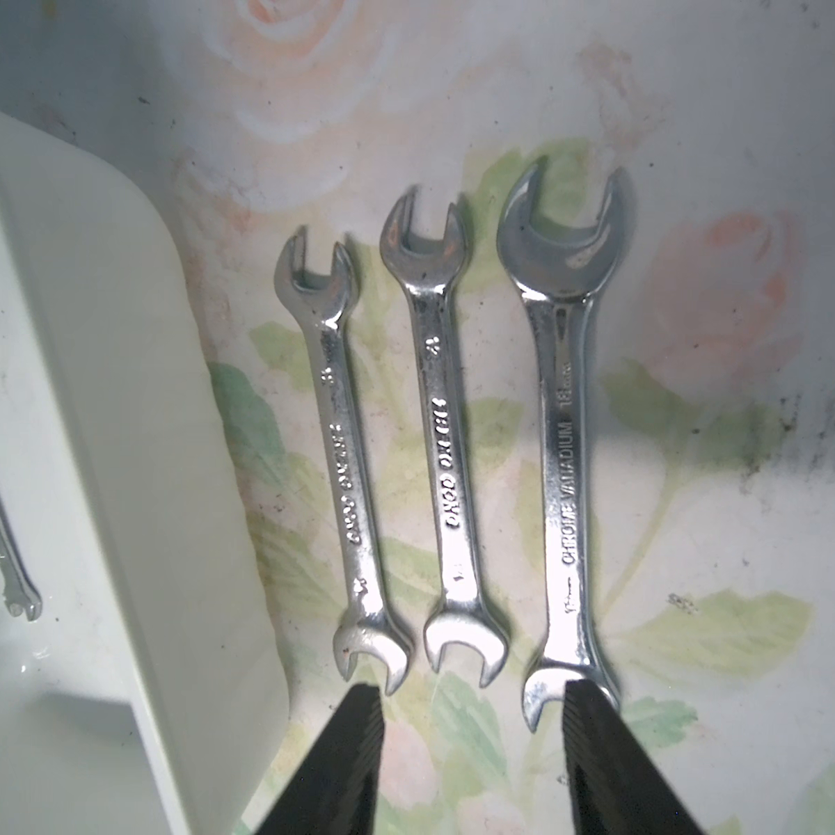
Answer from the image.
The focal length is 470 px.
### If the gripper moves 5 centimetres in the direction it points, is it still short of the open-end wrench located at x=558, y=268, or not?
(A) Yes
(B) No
(A) Yes

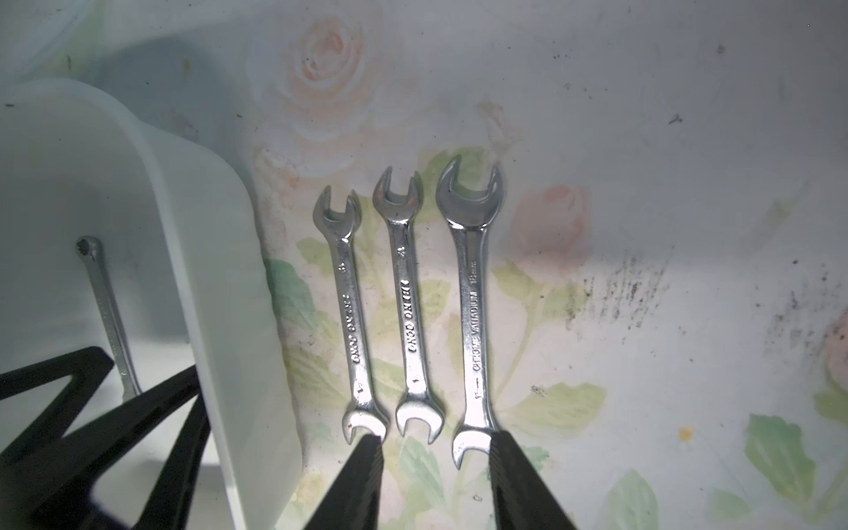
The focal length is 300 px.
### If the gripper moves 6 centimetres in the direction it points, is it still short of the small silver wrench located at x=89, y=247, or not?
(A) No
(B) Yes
(B) Yes

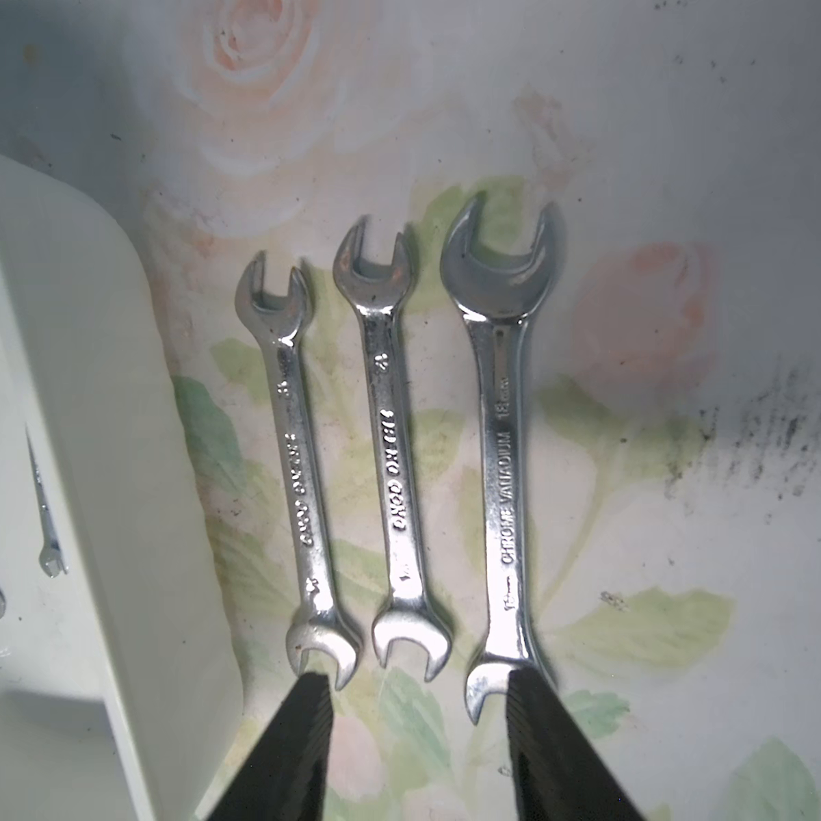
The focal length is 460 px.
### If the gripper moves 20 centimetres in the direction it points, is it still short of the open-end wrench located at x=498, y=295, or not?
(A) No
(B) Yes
(A) No

